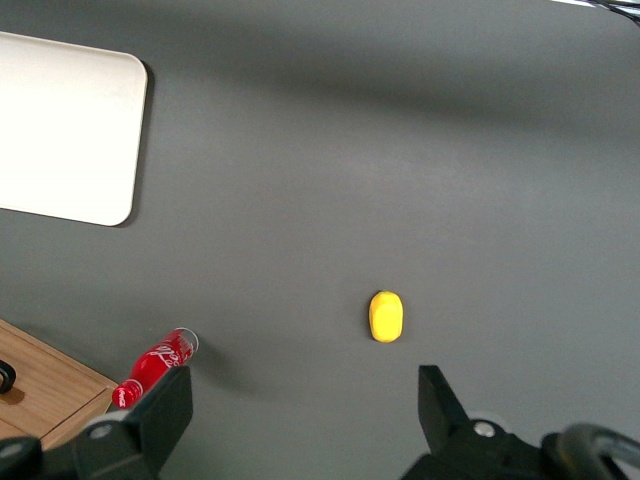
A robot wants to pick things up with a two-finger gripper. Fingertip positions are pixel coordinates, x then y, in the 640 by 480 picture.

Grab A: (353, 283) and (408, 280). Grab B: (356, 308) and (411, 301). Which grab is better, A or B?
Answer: B

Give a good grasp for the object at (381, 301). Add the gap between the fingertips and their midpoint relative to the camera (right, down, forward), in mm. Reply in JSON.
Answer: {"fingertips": [[362, 313], [405, 313]], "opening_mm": 68, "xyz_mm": [94, 117, 616]}

